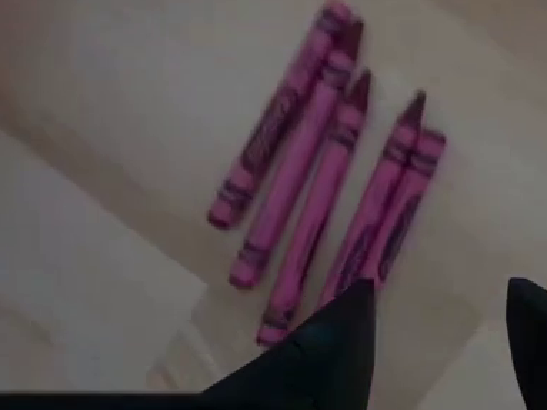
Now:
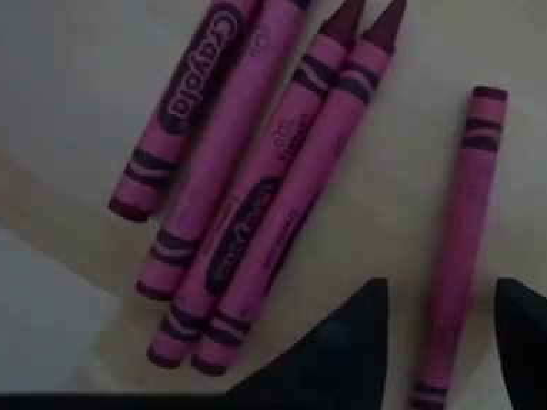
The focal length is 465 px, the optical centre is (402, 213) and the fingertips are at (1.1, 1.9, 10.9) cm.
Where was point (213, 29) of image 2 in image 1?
[279, 106]
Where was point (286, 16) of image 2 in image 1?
[329, 97]
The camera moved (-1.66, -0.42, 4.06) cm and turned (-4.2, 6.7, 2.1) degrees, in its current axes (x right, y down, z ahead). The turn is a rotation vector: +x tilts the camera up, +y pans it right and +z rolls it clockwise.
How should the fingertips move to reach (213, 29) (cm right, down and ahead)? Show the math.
Same point in image 1: (279, 106)
Lens distortion: small
Corrected for the turn = (279, 106) rotated by (4.2, -6.7, -2.1) degrees = (211, 70)
Parallax in y = 70 − 29 = 41 px
Pixels from centre = 70 − 213 = -143 px
Depth = (focal length × move down − pixels from centre × move ahead) ÷ parallax = (465 × (-0.42) − (-143) × 4.06) ÷ 41 = (-195.3 − (-580.58)) ÷ 41 = 385.28 ÷ 41 = 9.4 cm
Right of the camera = (x − centre x) × depth ÷ focal length = (213 − 402) × 9.4 ÷ 465 = -3.8 cm
Down from the camera = (y − centre y) × depth ÷ focal length = (29 − 213) × 9.4 ÷ 465 = -3.7 cm
Offset = (right, down, depth) − fingertips = (-3.8, -3.7, 9.4) − (1.1, 1.9, 10.9) = (-4.9, -5.6, -1.5) cm
Between the fingers? no
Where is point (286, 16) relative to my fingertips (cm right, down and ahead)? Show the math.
Same point in image 1: (329, 97)
Lens distortion: small
Corrected for the turn = (329, 97) rotated by (4.2, -6.7, -2.1) degrees = (265, 60)
Parallax in y = 60 − 16 = 44 px
Pixels from centre = 60 − 213 = -153 px
Depth = (focal length × move down − pixels from centre × move ahead) ÷ parallax = (465 × (-0.42) − (-153) × 4.06) ÷ 44 = (-195.3 − (-621.18)) ÷ 44 = 425.88 ÷ 44 = 9.7 cm
Right of the camera = (x − centre x) × depth ÷ focal length = (286 − 402) × 9.7 ÷ 465 = -2.4 cm
Down from the camera = (y − centre y) × depth ÷ focal length = (16 − 213) × 9.7 ÷ 465 = -4.1 cm
Offset = (right, down, depth) − fingertips = (-2.4, -4.1, 9.7) − (1.1, 1.9, 10.9) = (-3.5, -6.0, -1.2) cm
Between the fingers? no
